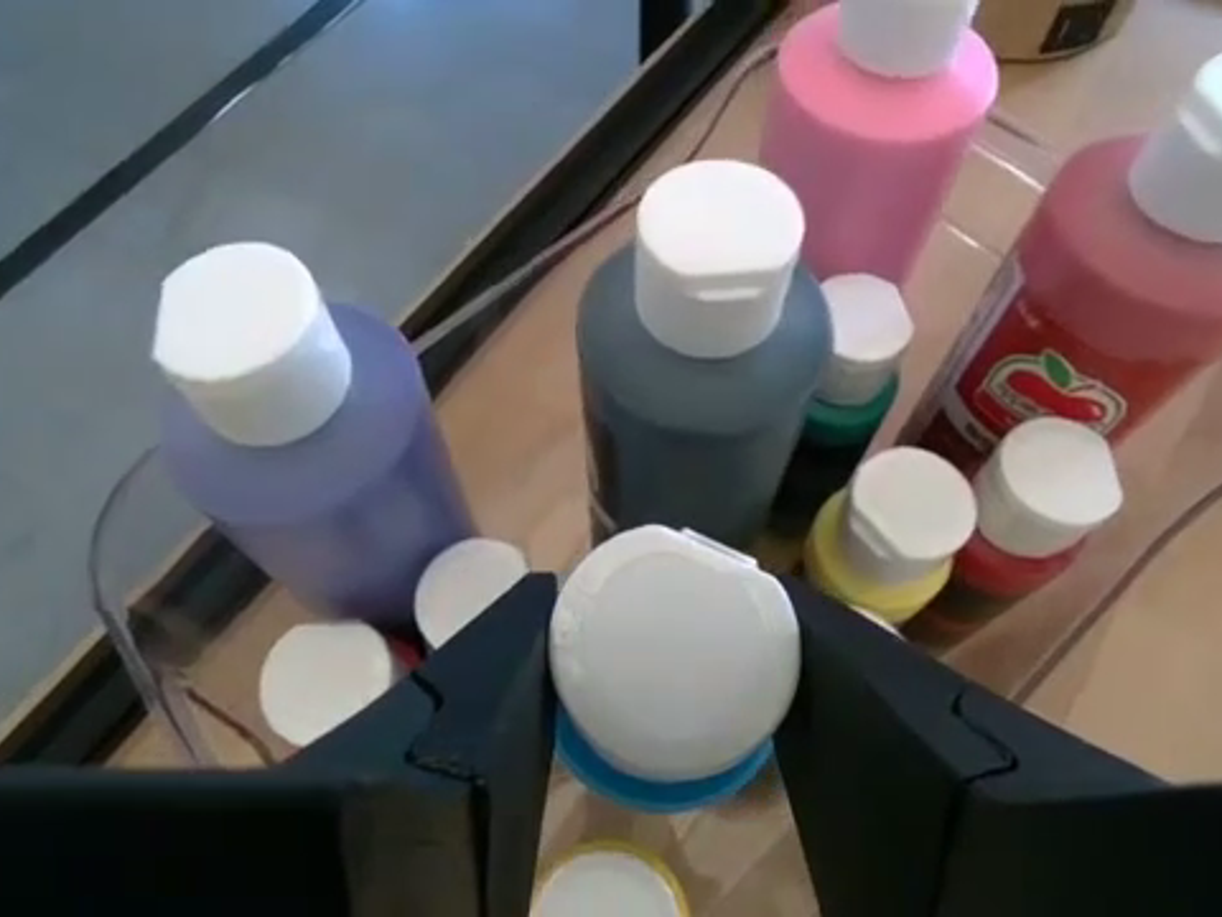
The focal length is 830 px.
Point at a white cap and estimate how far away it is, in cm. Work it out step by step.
Position in the image: (253, 357)
Endpoints: (201, 253), (293, 438)
Span in the image = √((293 - 201)² + (438 - 253)²) = 207 px
Real span ≈ 3.3 cm
Depth = focal length · real span / span in the image = 830 · 3.3 / 207 = 13.2 cm
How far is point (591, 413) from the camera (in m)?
0.17
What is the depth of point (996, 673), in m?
0.26
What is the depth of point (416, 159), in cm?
155.1
